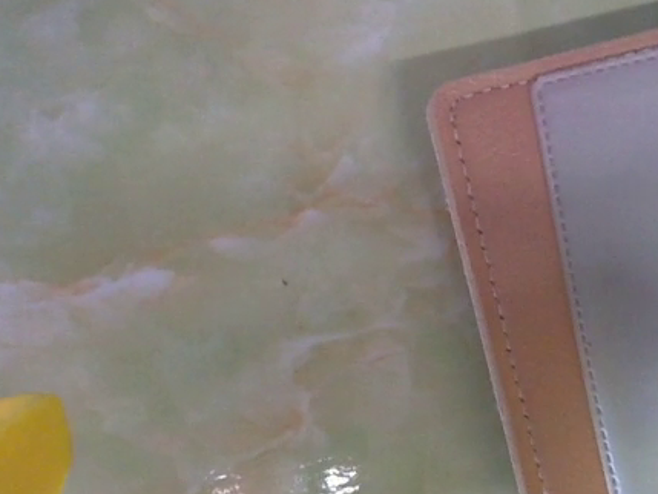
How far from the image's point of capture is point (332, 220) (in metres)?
0.11

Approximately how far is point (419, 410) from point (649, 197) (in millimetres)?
55

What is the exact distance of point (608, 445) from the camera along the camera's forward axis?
10.7cm

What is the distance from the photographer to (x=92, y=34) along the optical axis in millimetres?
106

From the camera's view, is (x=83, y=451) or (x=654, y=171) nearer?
(x=654, y=171)

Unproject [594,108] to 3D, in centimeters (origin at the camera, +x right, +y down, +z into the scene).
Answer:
(4.4, -2.3, 9.7)

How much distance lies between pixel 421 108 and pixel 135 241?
2.23 inches

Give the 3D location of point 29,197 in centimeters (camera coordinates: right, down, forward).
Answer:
(-5.4, -0.9, 11.1)

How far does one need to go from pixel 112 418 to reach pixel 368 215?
0.06 meters

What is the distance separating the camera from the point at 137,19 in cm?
10.5

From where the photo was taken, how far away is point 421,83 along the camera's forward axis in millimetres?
104

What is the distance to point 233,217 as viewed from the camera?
4.29 inches

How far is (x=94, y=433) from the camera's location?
11.6 centimetres

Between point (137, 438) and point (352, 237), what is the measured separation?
5.4 cm

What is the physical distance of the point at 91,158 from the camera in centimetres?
10.9

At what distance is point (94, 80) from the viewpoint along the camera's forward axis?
0.11 metres

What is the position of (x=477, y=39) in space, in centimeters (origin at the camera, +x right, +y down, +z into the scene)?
(2.6, -3.7, 10.3)

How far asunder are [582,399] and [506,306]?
21 mm

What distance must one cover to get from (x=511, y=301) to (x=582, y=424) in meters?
0.03
